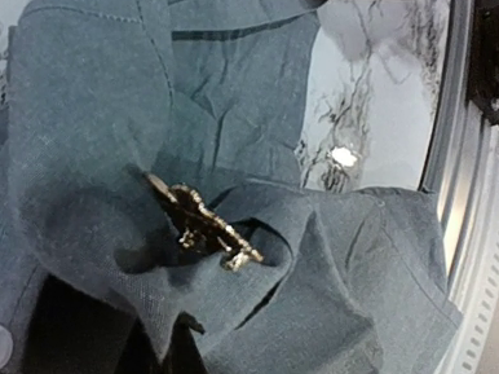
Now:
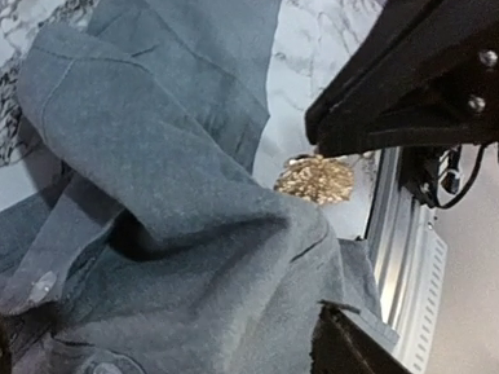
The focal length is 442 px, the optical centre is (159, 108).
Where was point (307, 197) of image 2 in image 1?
moved
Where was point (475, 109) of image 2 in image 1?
moved
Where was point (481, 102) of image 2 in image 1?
moved
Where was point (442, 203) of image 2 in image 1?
out of view
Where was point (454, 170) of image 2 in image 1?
out of view
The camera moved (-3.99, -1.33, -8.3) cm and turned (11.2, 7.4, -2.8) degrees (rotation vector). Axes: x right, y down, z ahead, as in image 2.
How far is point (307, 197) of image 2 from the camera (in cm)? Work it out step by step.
In image 1: it moved, so can't triangulate
Estimated depth: about 14.2 cm
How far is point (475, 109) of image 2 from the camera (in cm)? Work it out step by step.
In image 1: it moved, so can't triangulate
Estimated depth: about 12.6 cm
